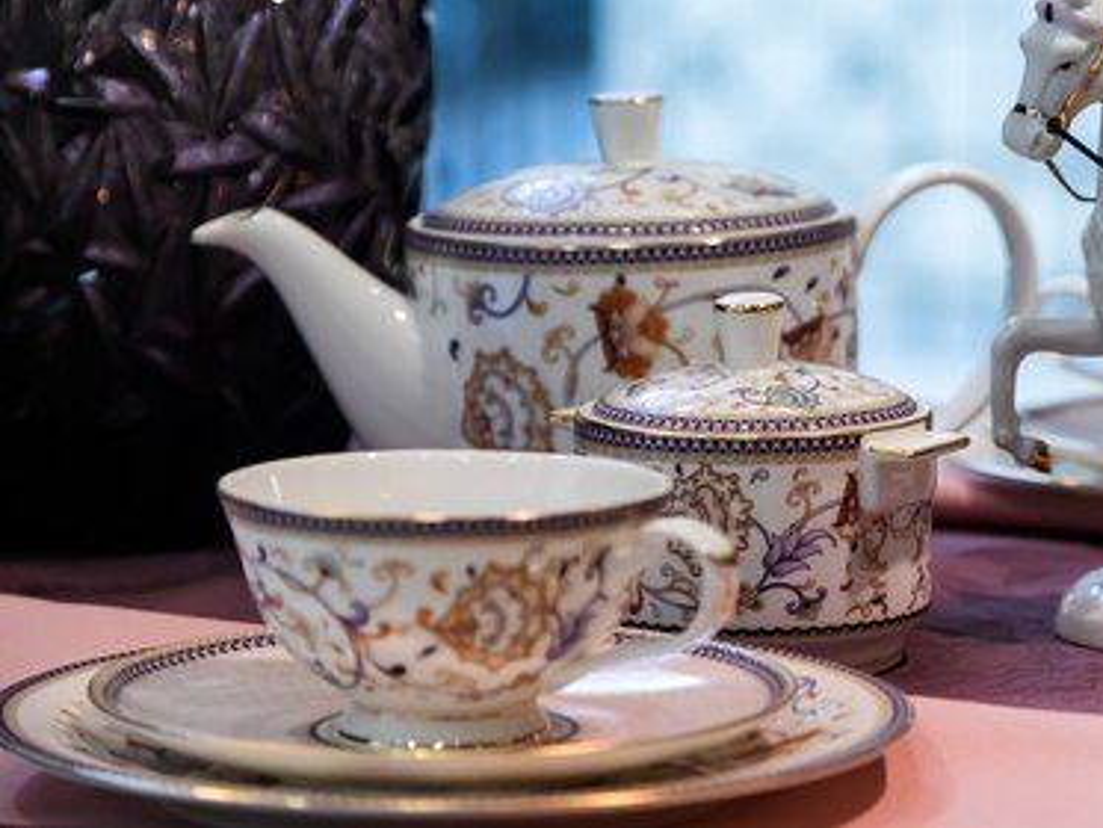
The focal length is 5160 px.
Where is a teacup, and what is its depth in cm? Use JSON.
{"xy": [462, 581], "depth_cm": 110.0}
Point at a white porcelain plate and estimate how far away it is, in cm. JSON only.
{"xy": [297, 717], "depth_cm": 113.7}
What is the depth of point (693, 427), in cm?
126.8
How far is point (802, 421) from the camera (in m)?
1.270
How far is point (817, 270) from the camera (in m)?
1.417
